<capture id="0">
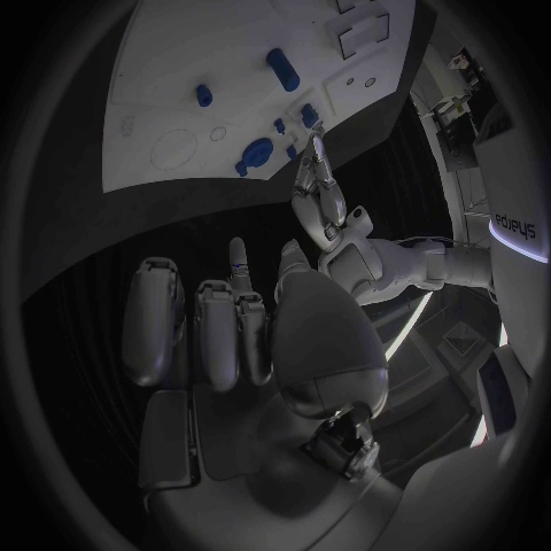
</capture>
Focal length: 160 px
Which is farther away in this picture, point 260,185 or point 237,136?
Point 260,185
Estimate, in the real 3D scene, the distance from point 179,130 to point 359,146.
About 62.9 centimeters
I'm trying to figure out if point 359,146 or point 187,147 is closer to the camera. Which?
Point 187,147
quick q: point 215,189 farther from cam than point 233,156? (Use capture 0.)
Yes
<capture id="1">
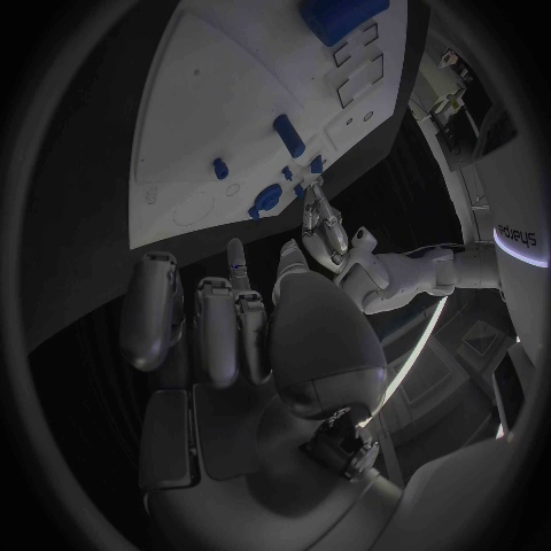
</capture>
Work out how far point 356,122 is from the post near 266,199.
About 20.4 centimeters
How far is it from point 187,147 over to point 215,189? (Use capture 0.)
About 15.6 centimeters
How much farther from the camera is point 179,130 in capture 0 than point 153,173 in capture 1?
3.4 centimeters
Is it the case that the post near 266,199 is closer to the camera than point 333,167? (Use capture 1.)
Yes
